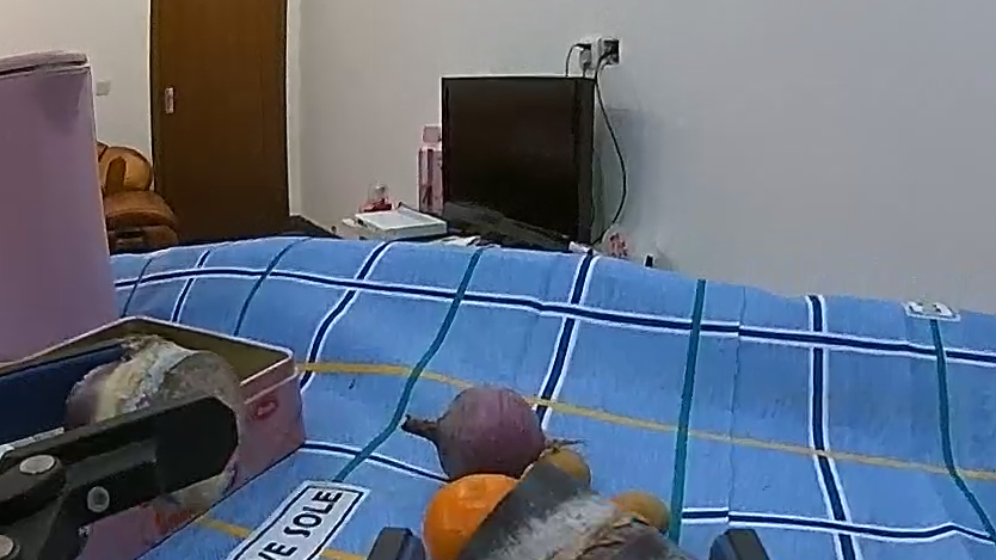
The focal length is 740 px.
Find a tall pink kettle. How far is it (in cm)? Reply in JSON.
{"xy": [13, 118], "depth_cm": 37.3}
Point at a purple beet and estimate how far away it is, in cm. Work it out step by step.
Pixel: (491, 431)
Opposite edges: (440, 457), (534, 412)
Apparent size = sqrt((534 - 440)^2 + (457 - 412)^2) = 104 px
Actual size ≈ 4.6 cm
Distance = focal length * actual size / apparent size = 740 * 4.6 / 104 = 32.7 cm
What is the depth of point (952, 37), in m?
1.114
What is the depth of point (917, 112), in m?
1.214
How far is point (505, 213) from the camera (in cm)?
217.1
